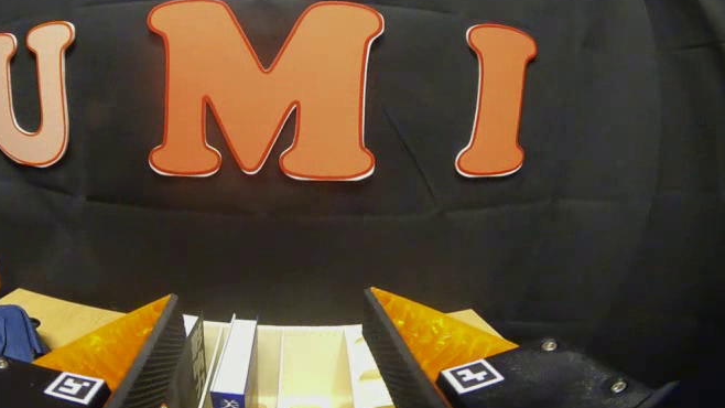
farthest of the surface at (x=205, y=40) and the surface at (x=471, y=157): the surface at (x=471, y=157)
the surface at (x=298, y=323) vs the surface at (x=110, y=1) farther: the surface at (x=298, y=323)
lens-to-surface at (x=326, y=345) distance: 46.1 cm
the surface at (x=152, y=78) camera range: 45.2 cm
dist the surface at (x=298, y=323) to the surface at (x=152, y=78): 61.4 cm
estimated 3D distance, the surface at (x=348, y=153) to the surface at (x=326, y=345): 32.8 cm
the surface at (x=348, y=153) z-depth: 55.9 cm
